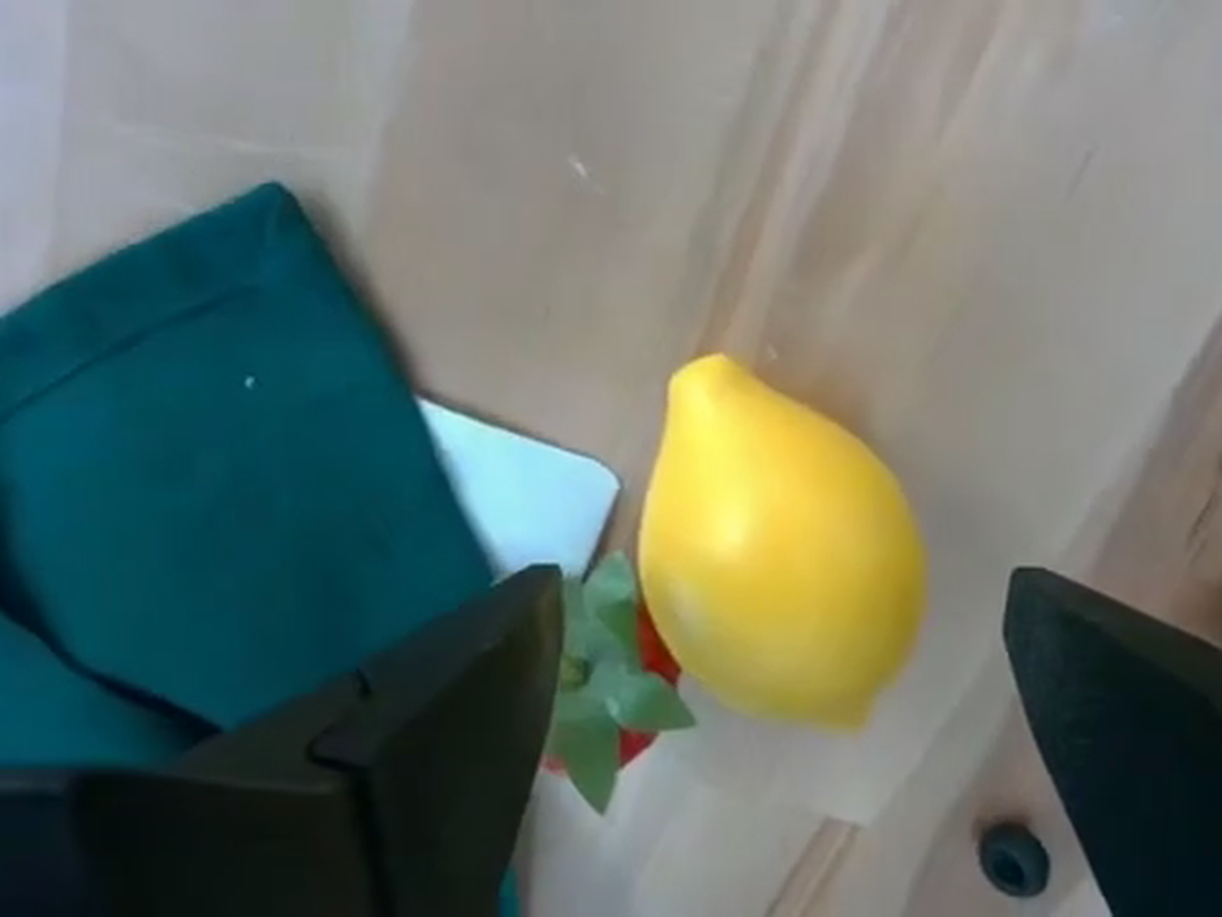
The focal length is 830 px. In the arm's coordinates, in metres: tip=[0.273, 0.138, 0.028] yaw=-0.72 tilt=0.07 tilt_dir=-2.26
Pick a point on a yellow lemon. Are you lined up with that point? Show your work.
Yellow lemon: at (782, 541)
Going straight down, the gripper lands at: (799, 567)
Error right in the image ≈ -0.003 m
Error up in the image ≈ 0.004 m
Image right, in the arm's axes = (cos(yaw), sin(yaw)) = (cos(-0.72), sin(-0.72)) = (0.752, -0.659)
Image up, in the arm's axes = (-sin(yaw), cos(yaw)) = (0.659, 0.752)
Move = error right × image right + error up × image up = -0.003 × (0.752, -0.659) + 0.004 × (0.659, 0.752) = (0.000, 0.005) m
New position = tip + move = (0.273, 0.138) + (0.000, 0.005) = (0.273, 0.143) m
Length of the move = √(0.000² + 0.005²) = 0.005 m
Lined up (within 0.02 m)? 0.005 < 0.02, so yes
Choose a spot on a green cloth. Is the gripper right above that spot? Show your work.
Green cloth: at (151, 485)
Going straight down, the gripper lands at: (799, 567)
Error right in the image ≈ -0.108 m
Error up in the image ≈ 0.002 m
Image right, in the arm's axes = (cos(yaw), sin(yaw)) = (cos(-0.72), sin(-0.72)) = (0.752, -0.659)
Image up, in the arm's axes = (-sin(yaw), cos(yaw)) = (0.659, 0.752)
Move = error right × image right + error up × image up = -0.108 × (0.752, -0.659) + 0.002 × (0.659, 0.752) = (-0.080, 0.073) m
New position = tip + move = (0.273, 0.138) + (-0.080, 0.073) = (0.193, 0.211) m
Length of the move = √((-0.080)² + 0.073²) = 0.108 m
Lined up (within 0.02 m)? 0.108 ≥ 0.02, so no
